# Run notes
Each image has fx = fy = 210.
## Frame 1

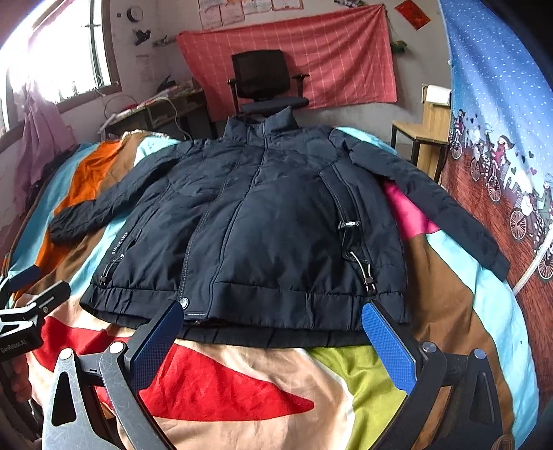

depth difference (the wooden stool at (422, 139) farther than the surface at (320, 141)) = 13 inches
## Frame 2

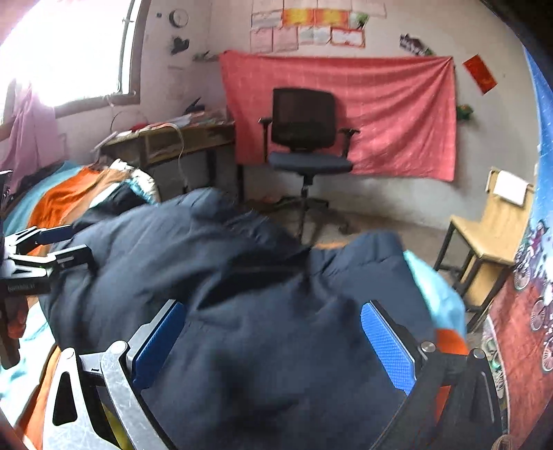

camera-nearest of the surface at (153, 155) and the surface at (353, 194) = the surface at (153, 155)
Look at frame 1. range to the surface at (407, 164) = 12 inches
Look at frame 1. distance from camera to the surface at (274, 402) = 6 inches
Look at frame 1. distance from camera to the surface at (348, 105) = 64 inches
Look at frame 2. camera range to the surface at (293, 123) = 50 inches
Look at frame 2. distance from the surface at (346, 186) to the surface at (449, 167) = 36 inches
